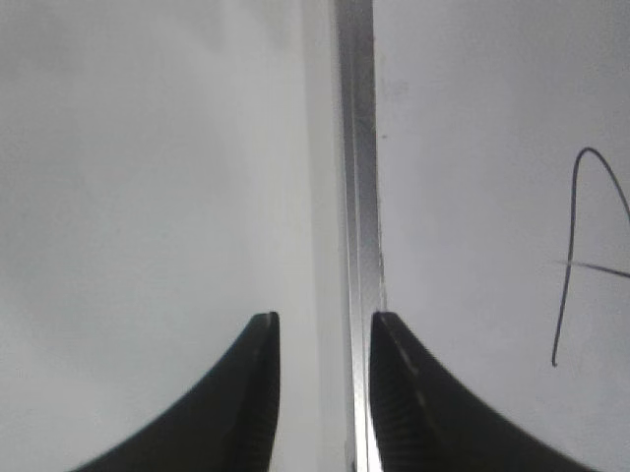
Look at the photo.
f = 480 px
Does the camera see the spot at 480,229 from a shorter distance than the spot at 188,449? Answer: No.
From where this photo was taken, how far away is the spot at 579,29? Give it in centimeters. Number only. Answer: 23.9
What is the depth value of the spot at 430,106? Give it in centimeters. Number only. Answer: 24.4
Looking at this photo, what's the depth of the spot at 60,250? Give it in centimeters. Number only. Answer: 26.0
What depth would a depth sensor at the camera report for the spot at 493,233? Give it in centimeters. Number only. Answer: 25.1
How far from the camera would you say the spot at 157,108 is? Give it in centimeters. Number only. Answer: 25.0
